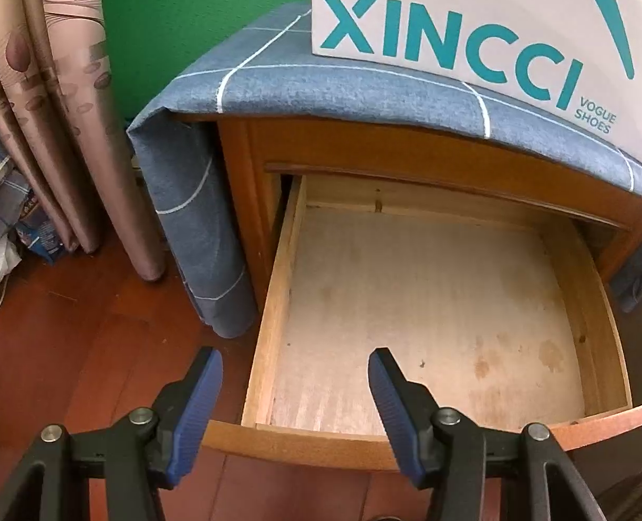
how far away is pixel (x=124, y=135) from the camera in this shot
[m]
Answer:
The depth is 0.440 metres.
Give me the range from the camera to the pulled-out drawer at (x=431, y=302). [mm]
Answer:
Its depth is about 344 millimetres.
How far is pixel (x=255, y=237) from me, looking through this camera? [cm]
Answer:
Maybe 31.7 centimetres.
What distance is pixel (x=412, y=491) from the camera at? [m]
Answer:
Maybe 0.428 metres.
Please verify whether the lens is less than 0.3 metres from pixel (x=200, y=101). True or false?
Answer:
True.
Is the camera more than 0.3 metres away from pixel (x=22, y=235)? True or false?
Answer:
True.
